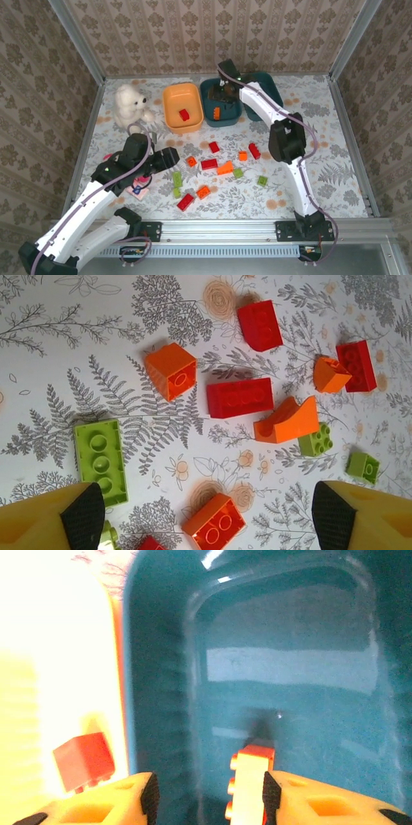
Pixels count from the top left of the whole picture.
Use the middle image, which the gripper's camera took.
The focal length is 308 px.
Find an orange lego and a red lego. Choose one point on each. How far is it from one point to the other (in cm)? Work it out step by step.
Orange lego: pixel (214, 526), depth ≈ 26.4 cm
Red lego: pixel (239, 397), depth ≈ 28.5 cm
Difference in the image plane ≈ 11.3 cm
Depth difference = 28.5 − 26.4 = 2.1 cm
Straight-line distance = √(difference in the image plane² + depth difference²) = √(11.3² + 2.1²) = 11.5 cm
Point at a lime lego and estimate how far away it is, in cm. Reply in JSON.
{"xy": [100, 460], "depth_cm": 22.6}
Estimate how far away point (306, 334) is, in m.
0.37
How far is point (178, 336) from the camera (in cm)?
28.0
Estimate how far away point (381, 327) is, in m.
0.46
